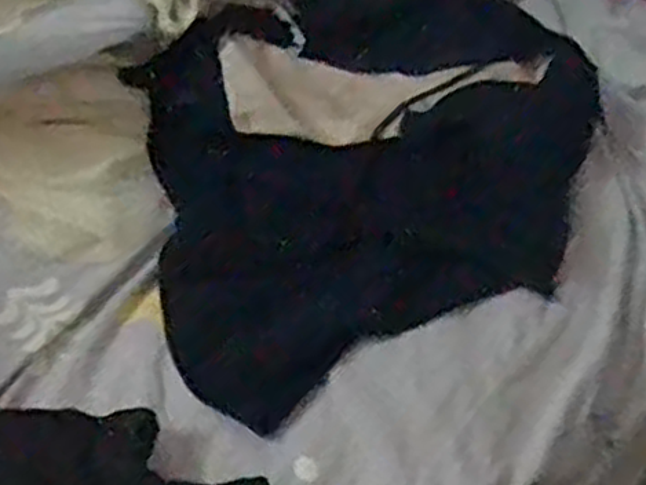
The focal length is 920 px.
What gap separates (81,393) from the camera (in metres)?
0.66

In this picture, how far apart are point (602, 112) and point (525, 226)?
0.15m

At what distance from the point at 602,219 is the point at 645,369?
126 mm

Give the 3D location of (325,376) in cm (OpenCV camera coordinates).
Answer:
(0.2, 9.2, 63.6)

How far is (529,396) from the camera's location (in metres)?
0.66

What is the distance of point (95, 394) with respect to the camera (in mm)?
658

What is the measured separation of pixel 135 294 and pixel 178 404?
4.37 inches

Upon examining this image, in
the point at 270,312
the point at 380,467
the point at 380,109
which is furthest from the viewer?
the point at 380,109

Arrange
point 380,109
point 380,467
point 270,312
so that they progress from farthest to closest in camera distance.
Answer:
point 380,109
point 270,312
point 380,467

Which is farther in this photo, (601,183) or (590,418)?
(601,183)

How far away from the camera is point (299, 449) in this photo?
60.6cm

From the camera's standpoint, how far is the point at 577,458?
0.66m

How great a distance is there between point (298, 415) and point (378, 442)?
0.186 feet

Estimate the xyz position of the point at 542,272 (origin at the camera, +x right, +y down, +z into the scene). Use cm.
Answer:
(17.0, 2.3, 70.0)

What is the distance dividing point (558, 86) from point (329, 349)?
31.9cm

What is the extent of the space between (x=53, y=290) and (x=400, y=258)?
262 mm

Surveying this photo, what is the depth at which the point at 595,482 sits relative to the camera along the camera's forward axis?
0.66 metres

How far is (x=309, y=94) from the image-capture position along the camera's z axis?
761 millimetres

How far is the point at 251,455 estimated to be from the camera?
0.61 metres

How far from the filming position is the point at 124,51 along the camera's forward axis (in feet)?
2.48

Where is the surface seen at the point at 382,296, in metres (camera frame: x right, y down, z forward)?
(0.043, 0.039, 0.663)

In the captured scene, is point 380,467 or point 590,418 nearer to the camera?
point 380,467

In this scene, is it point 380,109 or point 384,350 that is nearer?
point 384,350
